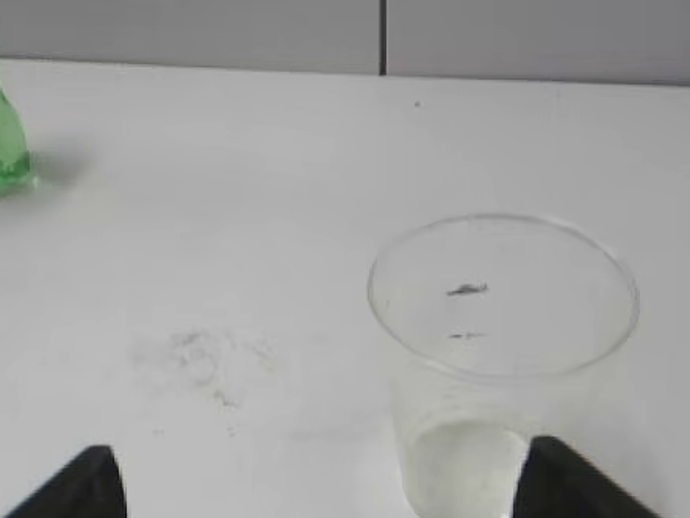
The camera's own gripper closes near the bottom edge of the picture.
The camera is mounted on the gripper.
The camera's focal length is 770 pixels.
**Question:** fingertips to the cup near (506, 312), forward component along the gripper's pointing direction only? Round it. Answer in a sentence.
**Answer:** The approach depth from the fingertips to the cup near (506, 312) is about 15 centimeters.

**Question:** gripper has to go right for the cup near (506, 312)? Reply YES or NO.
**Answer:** YES

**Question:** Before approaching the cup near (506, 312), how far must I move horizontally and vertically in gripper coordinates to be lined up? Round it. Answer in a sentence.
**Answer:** The sideways and vertical offset from the gripper's axis to the cup near (506, 312) is 7 centimeters right and 3 centimeters down.

